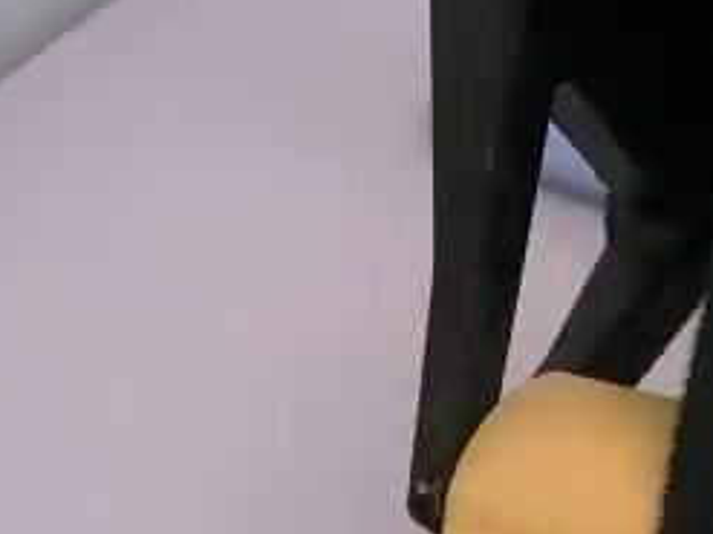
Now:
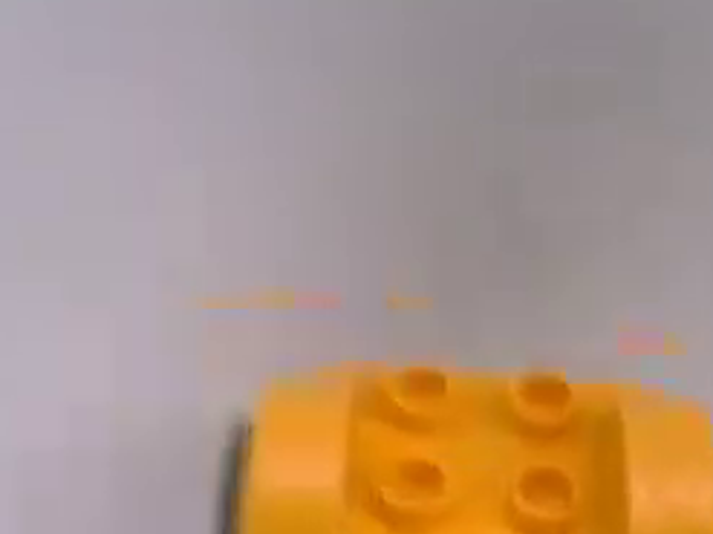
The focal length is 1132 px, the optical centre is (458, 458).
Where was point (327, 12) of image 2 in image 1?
hidden
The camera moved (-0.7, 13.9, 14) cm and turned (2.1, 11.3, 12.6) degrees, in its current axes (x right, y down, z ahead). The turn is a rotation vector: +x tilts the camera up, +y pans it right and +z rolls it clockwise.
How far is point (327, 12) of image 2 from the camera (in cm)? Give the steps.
Match in image 1: hidden, so can't triangulate
Estimated depth ≈ 26.5 cm
